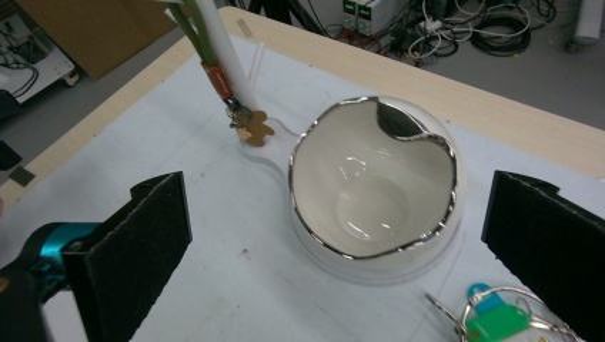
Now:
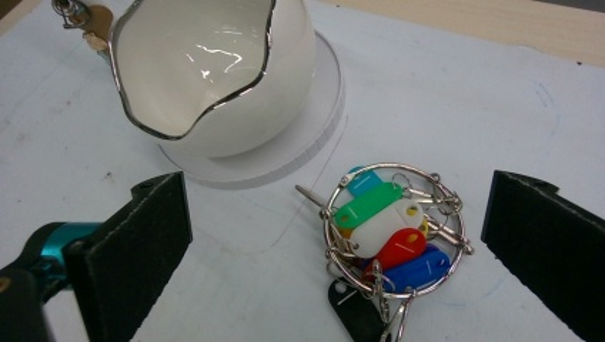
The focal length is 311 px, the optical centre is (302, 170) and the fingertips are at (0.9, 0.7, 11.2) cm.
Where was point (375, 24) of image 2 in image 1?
[484, 145]
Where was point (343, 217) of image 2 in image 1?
[472, 333]
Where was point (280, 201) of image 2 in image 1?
[408, 304]
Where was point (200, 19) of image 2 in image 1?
[351, 137]
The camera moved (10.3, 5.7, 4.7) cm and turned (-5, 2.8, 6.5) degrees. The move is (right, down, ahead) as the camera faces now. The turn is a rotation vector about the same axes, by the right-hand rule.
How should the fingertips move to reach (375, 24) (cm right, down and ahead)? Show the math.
Same point in image 1: (484, 145)
Lens distortion: small
Corrected for the turn = (484, 145) rotated by (5, -2.8, -6.5) degrees = (461, 99)
Parallax in x = 461 - 375 = 86 px
Pixels from centre = 461 - 302 = 159 px
Depth = (focal length * move right - pixels from centre * move ahead) / parallax = (311 * 10.3 - 159 * 4.7) / 86 = (3203.3 - 747.3) / 86 = 2456 / 86 = 28.6 cm
Right of the camera = (x - centre x) * depth / focal length = (375 - 302) * 28.6 / 311 = 6.7 cm
Down from the camera = (y - centre y) * depth / focal length = (24 - 170) * 28.6 / 311 = -13.4 cm
From the fingertips = (right, down, depth) - fingertips = (6.7, -13.4, 28.6) - (0.9, 0.7, 11.2) = (5.8, -14.1, 17.4) cm
Would the fingertips close on that exact spot? no
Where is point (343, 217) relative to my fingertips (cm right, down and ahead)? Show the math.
Same point in image 1: (472, 333)
Lens distortion: small
Corrected for the turn = (472, 333) rotated by (5, -2.8, -6.5) degrees = (462, 278)
Parallax in x = 462 - 343 = 119 px
Pixels from centre = 462 - 302 = 160 px
Depth = (focal length * move right - pixels from centre * move ahead) / parallax = (311 * 10.3 - 160 * 4.7) / 119 = (3203.3 - 752) / 119 = 2451.3 / 119 = 20.6 cm
Right of the camera = (x - centre x) * depth / focal length = (343 - 302) * 20.6 / 311 = 2.7 cm
Down from the camera = (y - centre y) * depth / focal length = (217 - 170) * 20.6 / 311 = 3.1 cm
From the fingertips = (right, down, depth) - fingertips = (2.7, 3.1, 20.6) - (0.9, 0.7, 11.2) = (1.8, 2.4, 9.4) cm
Would the fingertips close on that exact spot? no
